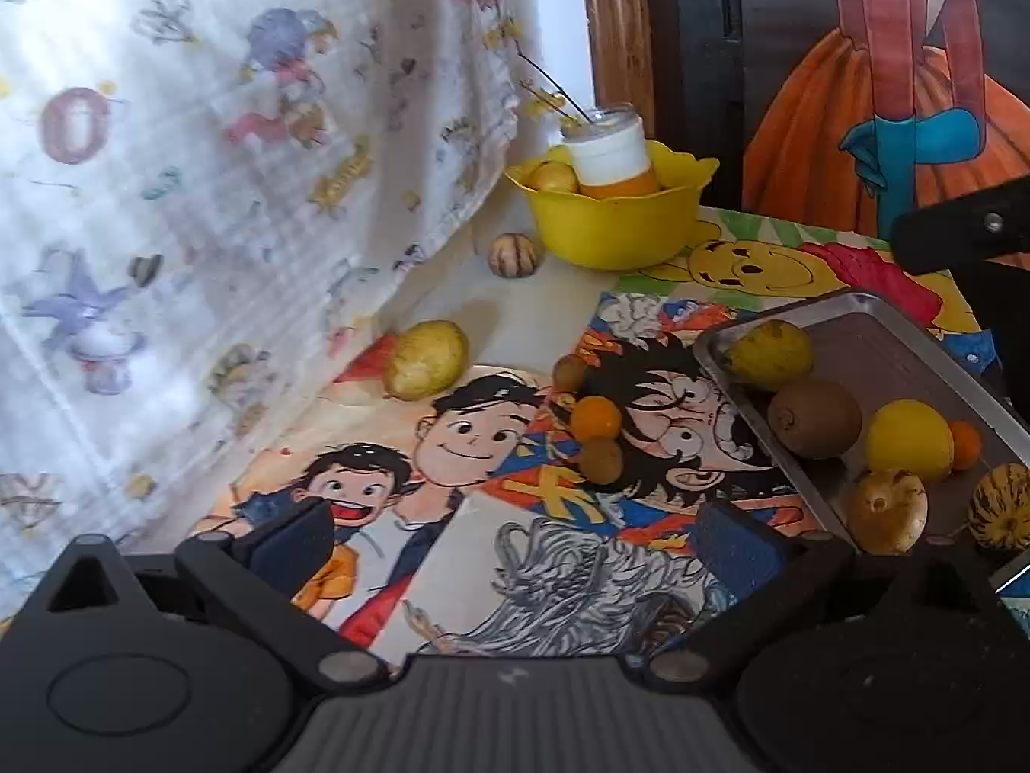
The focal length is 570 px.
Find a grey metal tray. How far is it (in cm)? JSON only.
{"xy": [867, 347], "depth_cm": 40.8}
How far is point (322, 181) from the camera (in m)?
0.307
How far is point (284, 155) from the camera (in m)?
0.275
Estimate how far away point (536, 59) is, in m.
0.638
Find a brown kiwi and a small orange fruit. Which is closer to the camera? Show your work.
Brown kiwi: pixel (812, 415), depth ≈ 30.8 cm
Small orange fruit: pixel (596, 415), depth ≈ 35.5 cm
Depths: 30.8 < 35.5
Closer to the camera: brown kiwi
